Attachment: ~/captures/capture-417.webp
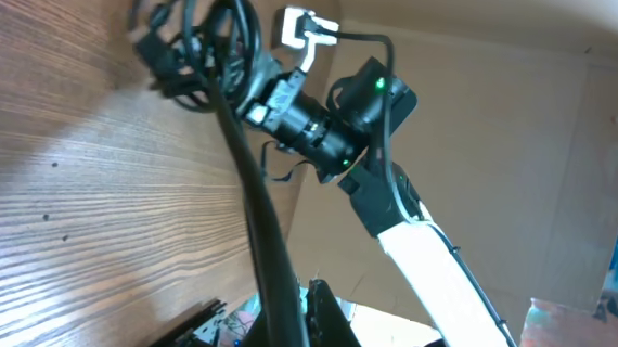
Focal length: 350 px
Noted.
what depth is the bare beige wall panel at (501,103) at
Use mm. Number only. 889
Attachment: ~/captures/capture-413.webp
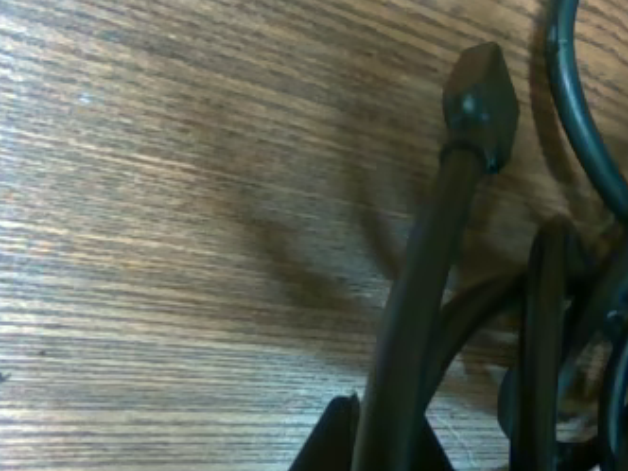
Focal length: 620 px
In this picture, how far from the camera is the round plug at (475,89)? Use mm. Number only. 96
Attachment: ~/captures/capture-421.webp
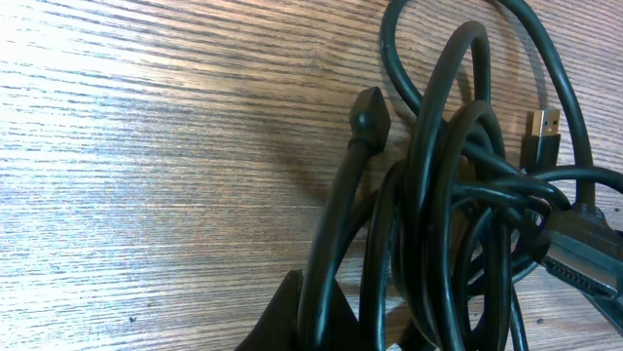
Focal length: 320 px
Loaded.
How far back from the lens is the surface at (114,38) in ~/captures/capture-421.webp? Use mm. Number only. 95
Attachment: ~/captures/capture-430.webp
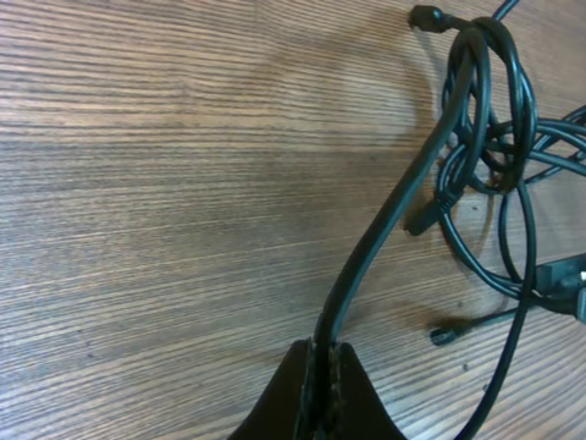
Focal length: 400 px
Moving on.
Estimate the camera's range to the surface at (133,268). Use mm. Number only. 161
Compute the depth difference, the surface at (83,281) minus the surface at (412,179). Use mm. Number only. 25
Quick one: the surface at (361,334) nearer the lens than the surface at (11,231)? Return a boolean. false
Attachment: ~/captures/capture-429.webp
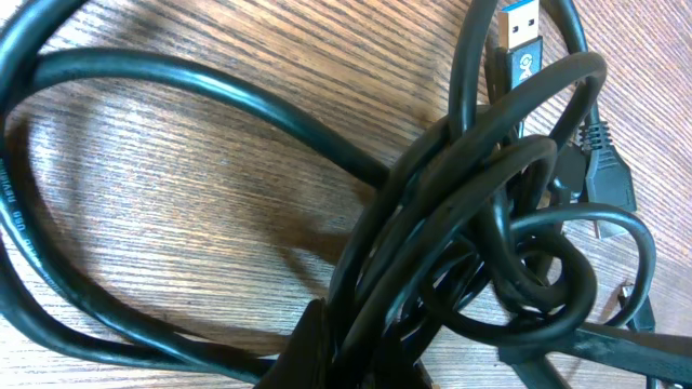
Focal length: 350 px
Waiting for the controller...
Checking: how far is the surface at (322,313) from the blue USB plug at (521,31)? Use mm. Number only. 103
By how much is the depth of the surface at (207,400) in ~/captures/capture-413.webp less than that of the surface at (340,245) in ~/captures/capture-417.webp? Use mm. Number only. 833
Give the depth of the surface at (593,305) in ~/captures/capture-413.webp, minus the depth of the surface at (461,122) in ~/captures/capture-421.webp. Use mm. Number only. 32
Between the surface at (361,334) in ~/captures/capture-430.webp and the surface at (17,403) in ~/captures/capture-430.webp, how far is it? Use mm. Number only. 152
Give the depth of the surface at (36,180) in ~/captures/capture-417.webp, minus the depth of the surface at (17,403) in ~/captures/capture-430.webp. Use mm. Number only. 124
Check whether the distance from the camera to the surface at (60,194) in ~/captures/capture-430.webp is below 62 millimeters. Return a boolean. false
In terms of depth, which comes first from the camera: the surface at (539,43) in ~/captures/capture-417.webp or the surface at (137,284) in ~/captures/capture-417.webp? surface at (137,284) in ~/captures/capture-417.webp
